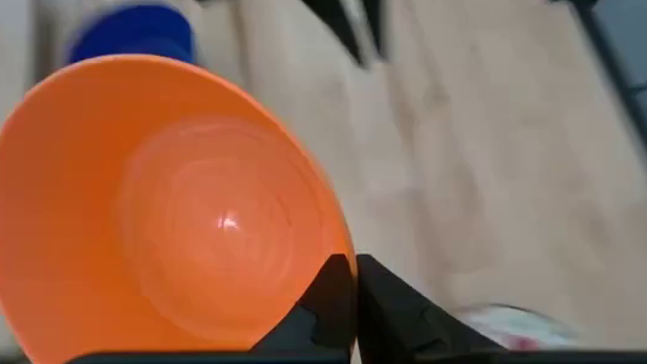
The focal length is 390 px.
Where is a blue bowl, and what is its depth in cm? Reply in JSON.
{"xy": [141, 28], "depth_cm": 38.5}
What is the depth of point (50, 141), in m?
0.116
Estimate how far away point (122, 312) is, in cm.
13.4
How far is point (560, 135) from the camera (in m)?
0.351
